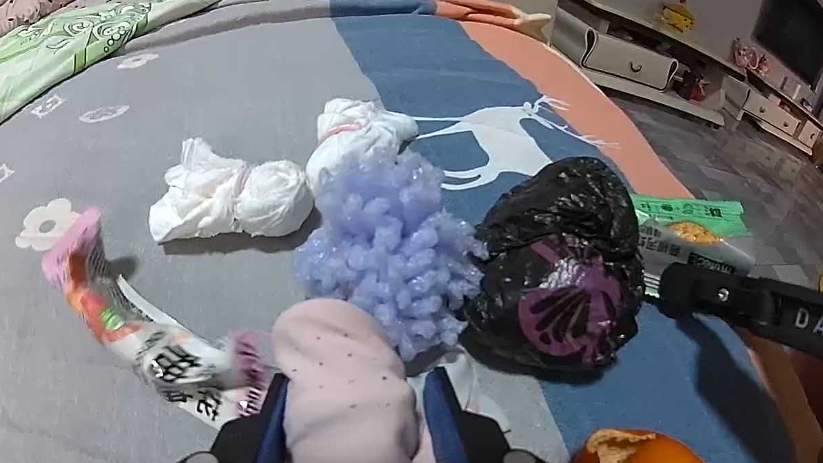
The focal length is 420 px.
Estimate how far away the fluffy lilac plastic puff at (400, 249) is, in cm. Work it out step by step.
Real size ≈ 5.8 cm
Opposite edges: (319, 195), (469, 296)
Apparent size = √((469 - 319)² + (296 - 195)²) = 181 px
Depth = focal length × real size / apparent size = 420 × 5.8 / 181 = 13.5 cm
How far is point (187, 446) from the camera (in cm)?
12.5
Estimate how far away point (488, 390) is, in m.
0.141
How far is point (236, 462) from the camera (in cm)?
7.9
